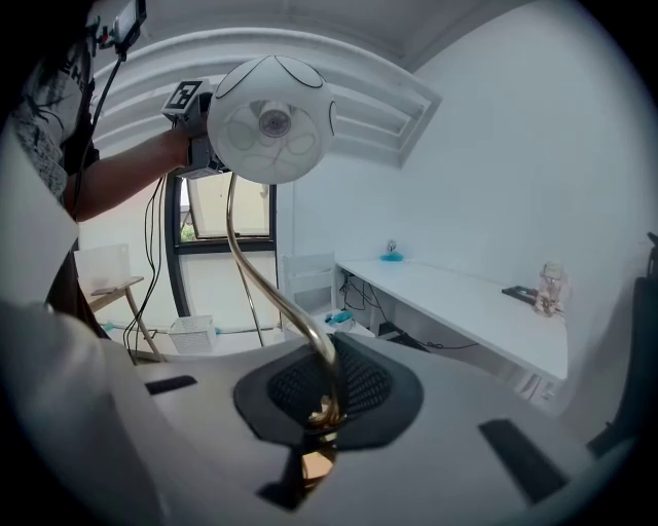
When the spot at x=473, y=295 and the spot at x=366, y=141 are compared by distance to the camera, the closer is the spot at x=473, y=295.
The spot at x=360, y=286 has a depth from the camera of 1.136 m.
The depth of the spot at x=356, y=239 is 1.180 m.
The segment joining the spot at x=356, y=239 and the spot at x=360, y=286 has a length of 0.354 m.
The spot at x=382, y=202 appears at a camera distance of 1.204 m.
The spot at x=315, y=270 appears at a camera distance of 0.988 m.
